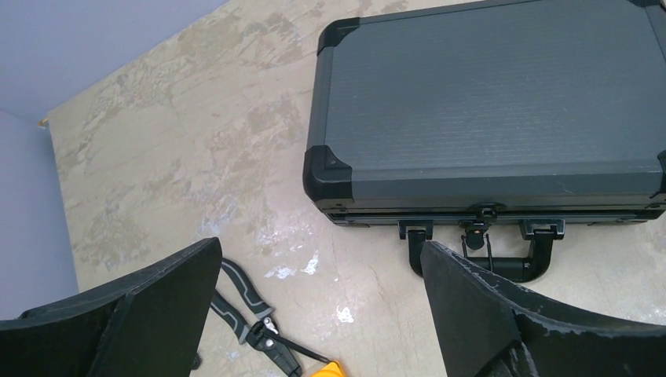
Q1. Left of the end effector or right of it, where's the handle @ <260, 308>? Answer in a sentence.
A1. To bring the tool in line with the handle @ <260, 308>, nudge it left.

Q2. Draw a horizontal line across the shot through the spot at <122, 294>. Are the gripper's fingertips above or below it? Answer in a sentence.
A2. The gripper's fingertips appear above the spot at <122, 294> in the shot.

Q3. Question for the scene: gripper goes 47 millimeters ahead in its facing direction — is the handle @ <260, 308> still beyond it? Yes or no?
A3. yes

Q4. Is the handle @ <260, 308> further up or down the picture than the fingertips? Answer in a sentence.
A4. The handle @ <260, 308> is further down in the picture.

